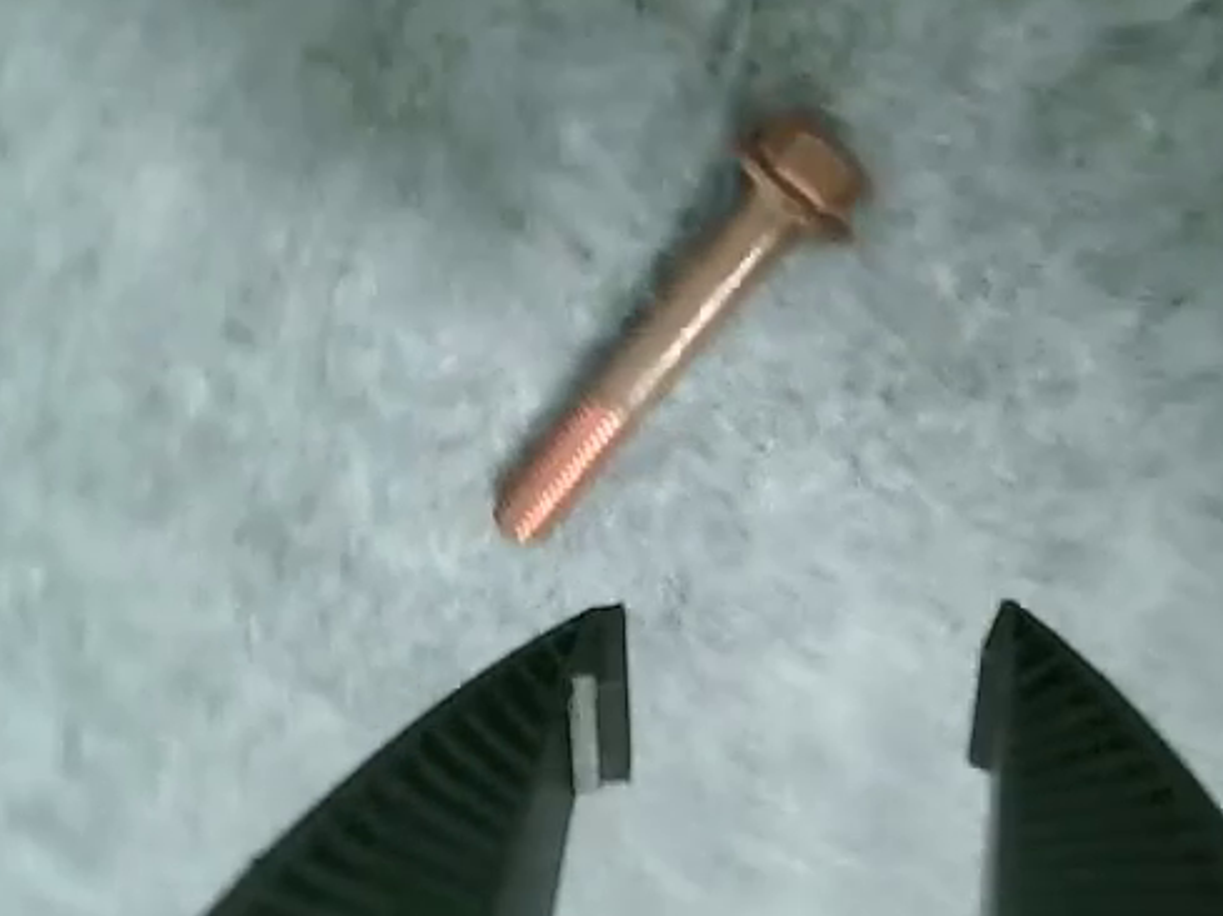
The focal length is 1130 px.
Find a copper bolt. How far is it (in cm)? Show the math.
Position in the image: (674, 324)
Edge pixels: (528, 453), (839, 145)
Size in the image = sqrt((839 - 528)^2 + (453 - 145)^2) = 438 px
Real size ≈ 6.5 cm
Depth = focal length * real size / size in the image = 1130 * 6.5 / 438 = 16.8 cm
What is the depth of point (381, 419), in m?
0.171
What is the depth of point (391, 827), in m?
0.095
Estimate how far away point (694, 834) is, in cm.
20.7
